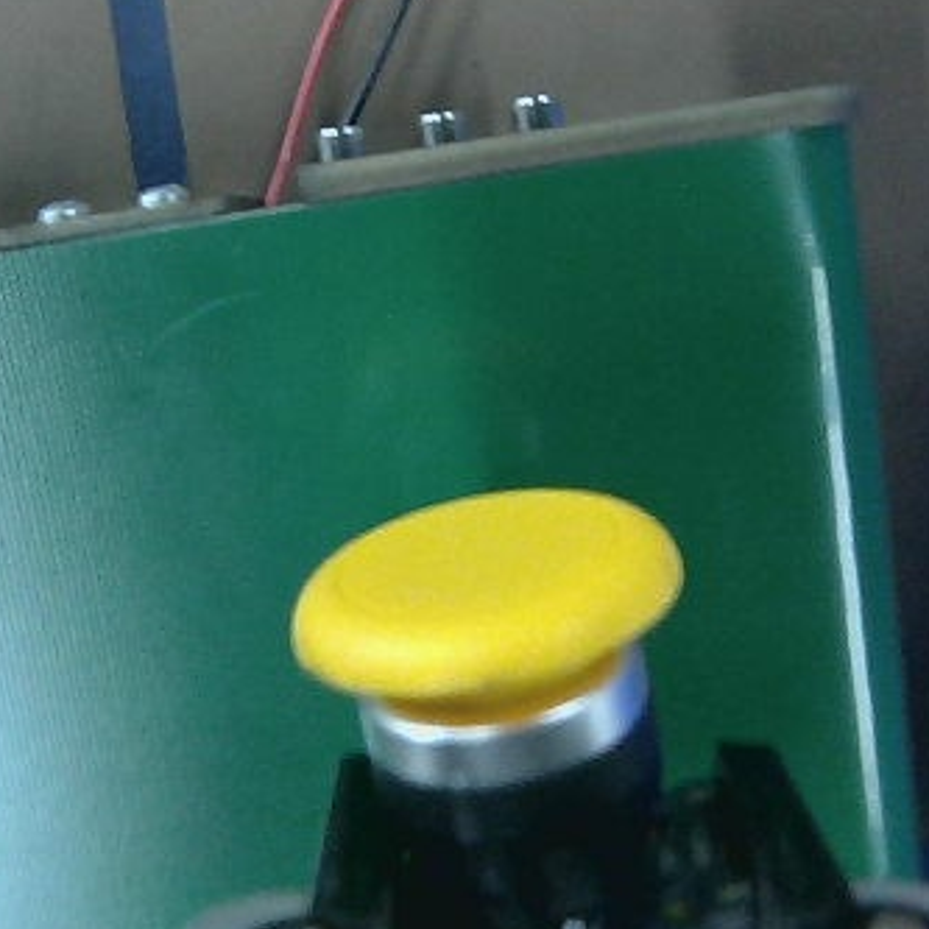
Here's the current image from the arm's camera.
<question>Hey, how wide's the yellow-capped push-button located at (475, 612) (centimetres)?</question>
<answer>4.6 centimetres</answer>
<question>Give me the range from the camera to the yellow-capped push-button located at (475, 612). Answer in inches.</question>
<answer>5.7 inches</answer>
